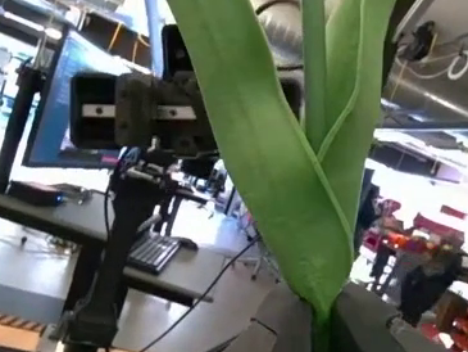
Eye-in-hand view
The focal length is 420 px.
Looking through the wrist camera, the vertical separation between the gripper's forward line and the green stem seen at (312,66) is 5.6 centimeters up.
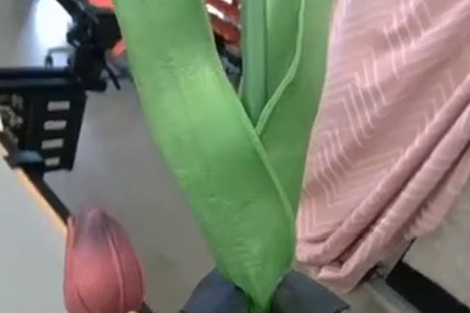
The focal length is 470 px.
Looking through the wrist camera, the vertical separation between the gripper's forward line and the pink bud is 3.2 centimeters down.
